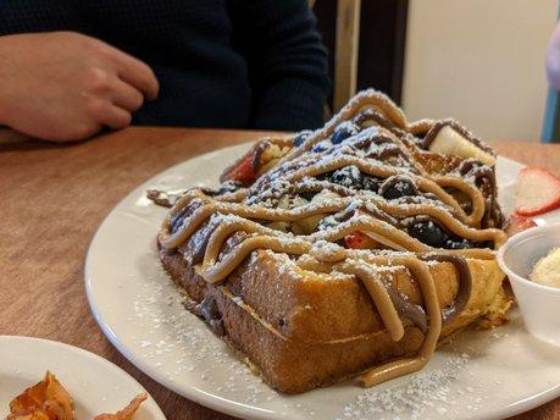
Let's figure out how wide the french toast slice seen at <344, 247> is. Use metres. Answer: 0.150
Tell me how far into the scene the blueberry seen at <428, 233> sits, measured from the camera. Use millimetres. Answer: 509
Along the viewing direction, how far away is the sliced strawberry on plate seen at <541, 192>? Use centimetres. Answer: 61.3
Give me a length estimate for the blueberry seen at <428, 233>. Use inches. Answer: 0.7
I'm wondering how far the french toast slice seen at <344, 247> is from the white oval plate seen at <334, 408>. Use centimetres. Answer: 8.7
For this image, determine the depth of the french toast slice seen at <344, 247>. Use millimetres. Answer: 485
